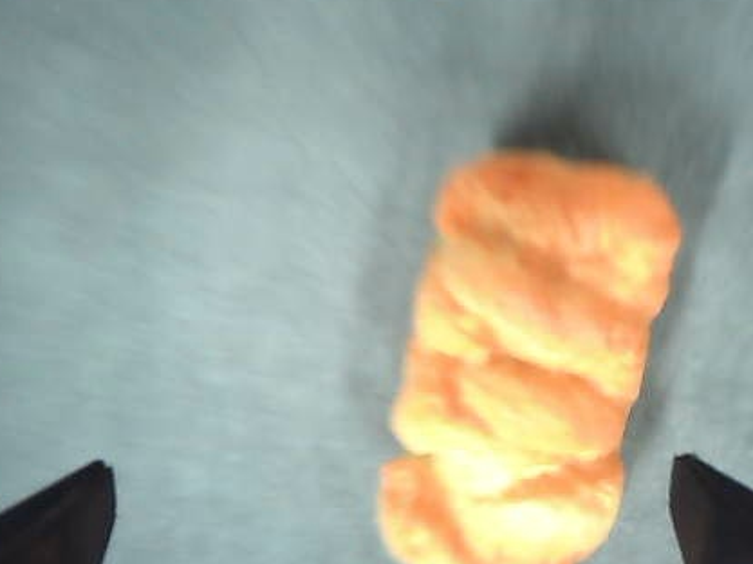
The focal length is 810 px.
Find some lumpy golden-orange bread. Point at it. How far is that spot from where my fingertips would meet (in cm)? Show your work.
Where the fingertips would meet: pixel (398, 484), depth ≈ 12.3 cm
Lumpy golden-orange bread: pixel (544, 286), depth ≈ 17.9 cm
Ahead = object depth - fingertip depth = 17.9 - 12.3 = 5.6 cm
Right of the fingertips ≈ 3.3 cm
Down from the fingertips ≈ -3.0 cm
Distance = √(ahead² + right² + down²) = √(5.6² + 3.3² + (-3.0)²) = 7.2 cm
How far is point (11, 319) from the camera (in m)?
0.265
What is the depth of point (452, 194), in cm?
19.5
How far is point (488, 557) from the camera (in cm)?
19.9
